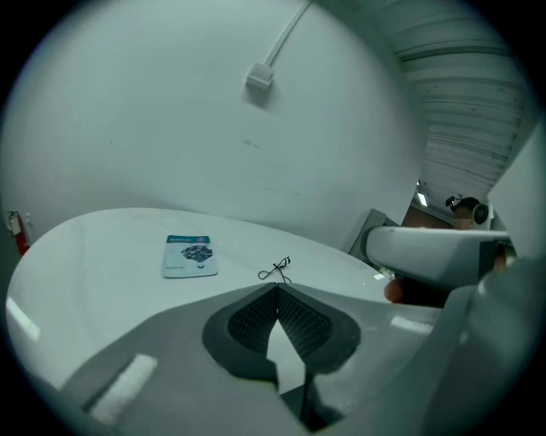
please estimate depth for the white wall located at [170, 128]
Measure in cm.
I'd say 31 centimetres.
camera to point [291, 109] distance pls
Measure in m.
Maybe 0.42 metres.
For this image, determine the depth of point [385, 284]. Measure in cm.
Its depth is about 40 centimetres.
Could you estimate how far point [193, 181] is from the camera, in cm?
Roughly 42 centimetres from the viewpoint.
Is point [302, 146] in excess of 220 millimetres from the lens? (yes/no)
Yes
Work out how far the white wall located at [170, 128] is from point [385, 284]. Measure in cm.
That's roughly 102 centimetres.
